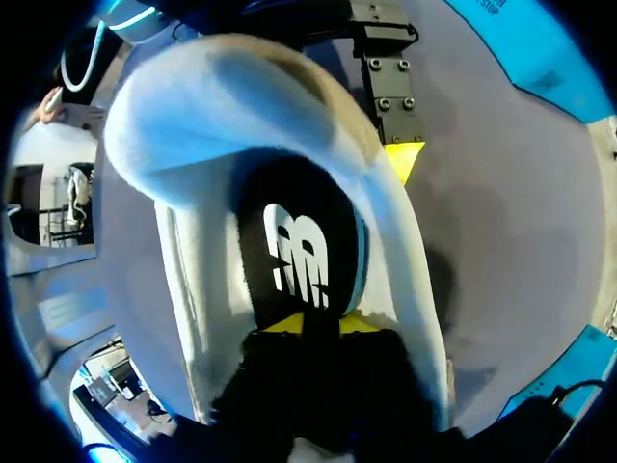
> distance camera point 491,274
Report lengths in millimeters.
118 mm
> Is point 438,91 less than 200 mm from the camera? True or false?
True
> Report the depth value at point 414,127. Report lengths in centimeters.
7.3 cm
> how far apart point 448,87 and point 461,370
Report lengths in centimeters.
25.2 cm
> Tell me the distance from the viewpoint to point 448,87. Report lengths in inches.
4.2 in
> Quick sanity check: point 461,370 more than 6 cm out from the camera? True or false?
True
